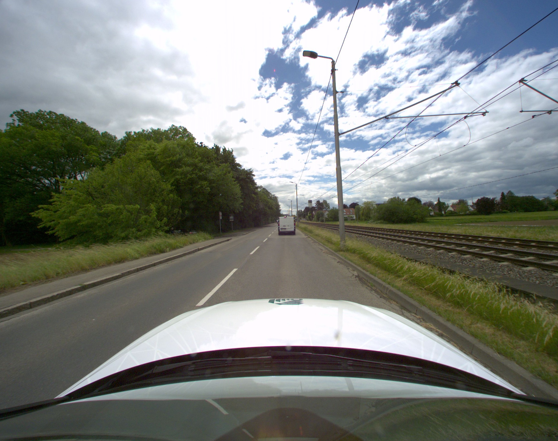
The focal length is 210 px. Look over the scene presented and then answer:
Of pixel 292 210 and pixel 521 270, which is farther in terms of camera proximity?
pixel 292 210

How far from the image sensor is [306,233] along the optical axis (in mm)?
22046

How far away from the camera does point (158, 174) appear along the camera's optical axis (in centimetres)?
1917

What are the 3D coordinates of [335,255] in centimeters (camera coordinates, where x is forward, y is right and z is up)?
(893, 223, -153)

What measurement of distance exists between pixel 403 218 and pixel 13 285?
252 ft

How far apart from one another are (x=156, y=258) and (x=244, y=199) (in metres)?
31.3

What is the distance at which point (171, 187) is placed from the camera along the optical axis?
21072 mm

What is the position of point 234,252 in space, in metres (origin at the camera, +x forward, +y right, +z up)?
(10.57, -2.45, -1.69)

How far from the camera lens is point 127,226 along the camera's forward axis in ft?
53.7

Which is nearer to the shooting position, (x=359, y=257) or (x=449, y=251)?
(x=359, y=257)

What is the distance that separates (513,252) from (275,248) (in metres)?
9.73

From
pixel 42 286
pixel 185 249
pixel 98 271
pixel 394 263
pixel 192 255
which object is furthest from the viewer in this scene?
pixel 185 249

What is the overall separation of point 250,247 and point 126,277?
6.65 m

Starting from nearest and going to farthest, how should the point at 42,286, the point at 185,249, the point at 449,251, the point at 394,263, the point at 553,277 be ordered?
1. the point at 394,263
2. the point at 553,277
3. the point at 42,286
4. the point at 449,251
5. the point at 185,249

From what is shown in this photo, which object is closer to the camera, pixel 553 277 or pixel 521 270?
pixel 553 277

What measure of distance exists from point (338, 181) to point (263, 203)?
42.3 m

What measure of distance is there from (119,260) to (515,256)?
50.5ft

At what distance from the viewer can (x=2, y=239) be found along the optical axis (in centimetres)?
3566

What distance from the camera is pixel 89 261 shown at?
26.1 feet

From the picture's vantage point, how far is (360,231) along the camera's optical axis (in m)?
23.3

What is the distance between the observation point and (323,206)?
243 ft

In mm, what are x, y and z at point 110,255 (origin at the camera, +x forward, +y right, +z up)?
(8820, -7280, -1500)

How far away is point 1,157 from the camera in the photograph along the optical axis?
2720 cm
